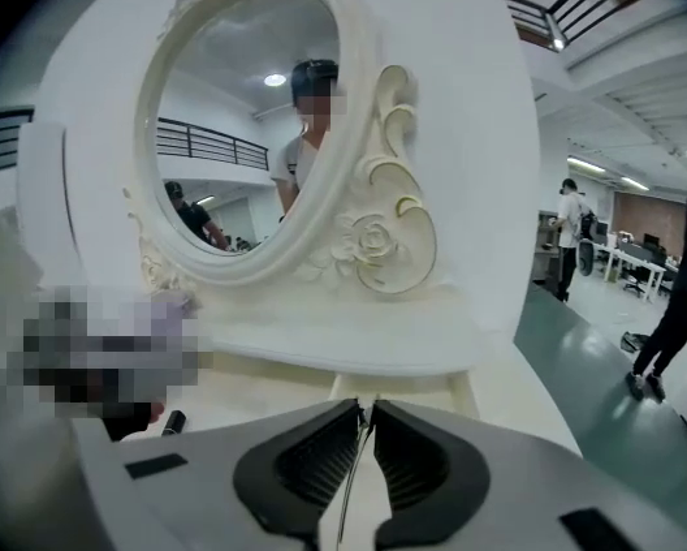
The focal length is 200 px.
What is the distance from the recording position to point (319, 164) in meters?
0.237

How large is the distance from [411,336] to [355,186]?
195 mm

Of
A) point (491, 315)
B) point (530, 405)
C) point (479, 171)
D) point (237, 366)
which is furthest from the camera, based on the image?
point (237, 366)

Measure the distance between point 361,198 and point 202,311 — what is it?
15.25 inches

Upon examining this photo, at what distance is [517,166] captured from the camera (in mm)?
212

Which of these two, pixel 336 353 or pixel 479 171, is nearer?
pixel 336 353

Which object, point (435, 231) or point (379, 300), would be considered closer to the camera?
point (435, 231)

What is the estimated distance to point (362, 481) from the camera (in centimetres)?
12.8

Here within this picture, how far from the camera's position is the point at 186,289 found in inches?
14.89

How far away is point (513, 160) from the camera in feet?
0.692

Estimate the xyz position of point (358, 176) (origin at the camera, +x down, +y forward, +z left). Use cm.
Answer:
(-12.4, 23.6, -1.6)

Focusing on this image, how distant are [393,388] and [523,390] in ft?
0.606

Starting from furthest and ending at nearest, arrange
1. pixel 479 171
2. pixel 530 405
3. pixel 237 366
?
pixel 237 366 > pixel 479 171 > pixel 530 405

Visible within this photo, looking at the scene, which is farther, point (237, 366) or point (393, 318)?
point (237, 366)

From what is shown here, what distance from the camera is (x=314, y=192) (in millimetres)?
248

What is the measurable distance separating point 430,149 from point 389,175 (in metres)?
0.064

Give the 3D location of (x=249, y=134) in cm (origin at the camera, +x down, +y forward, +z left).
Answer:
(-335.9, 412.5, 228.2)

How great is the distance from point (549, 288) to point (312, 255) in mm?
3262

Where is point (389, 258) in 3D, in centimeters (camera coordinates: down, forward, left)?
(-2.3, 25.2, -6.0)

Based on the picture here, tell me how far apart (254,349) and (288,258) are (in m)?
0.134

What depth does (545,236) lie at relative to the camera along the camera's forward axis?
194.0 cm

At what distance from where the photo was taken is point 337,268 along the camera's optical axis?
28.9 cm

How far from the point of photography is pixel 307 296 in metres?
0.316
